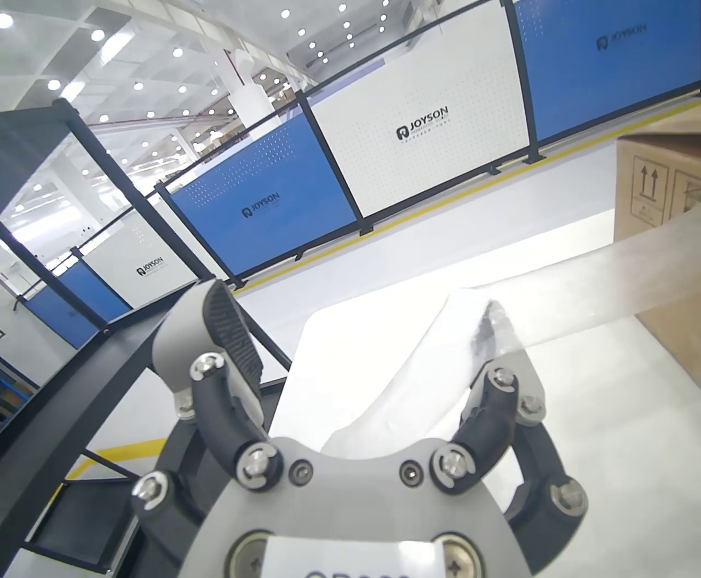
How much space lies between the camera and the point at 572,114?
1.867 meters

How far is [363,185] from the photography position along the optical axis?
2219 mm

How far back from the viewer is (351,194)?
2264mm

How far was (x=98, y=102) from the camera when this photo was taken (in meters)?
3.209

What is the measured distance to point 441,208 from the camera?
212.4 centimetres

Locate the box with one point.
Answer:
[656, 180]

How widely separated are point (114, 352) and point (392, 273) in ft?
4.680

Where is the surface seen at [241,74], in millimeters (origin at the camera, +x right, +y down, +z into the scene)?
(-1610, -2985, 3452)

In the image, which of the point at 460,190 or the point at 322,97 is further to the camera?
the point at 460,190

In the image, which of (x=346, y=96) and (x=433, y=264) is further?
(x=346, y=96)

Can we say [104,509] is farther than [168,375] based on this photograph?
Yes

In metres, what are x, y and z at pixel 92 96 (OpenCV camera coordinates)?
(-3.500, -2.540, 3.082)

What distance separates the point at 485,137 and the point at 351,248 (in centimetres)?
137.1

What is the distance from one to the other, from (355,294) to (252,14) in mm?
4248

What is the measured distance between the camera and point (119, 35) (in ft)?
8.278

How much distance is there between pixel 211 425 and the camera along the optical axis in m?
0.071

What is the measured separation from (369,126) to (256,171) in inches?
39.13

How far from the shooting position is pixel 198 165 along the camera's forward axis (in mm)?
2147
